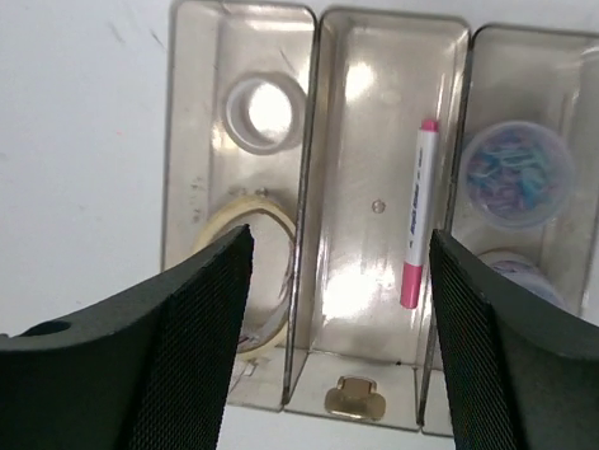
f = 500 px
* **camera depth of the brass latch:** 30cm
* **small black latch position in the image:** small black latch not visible
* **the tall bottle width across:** not in frame
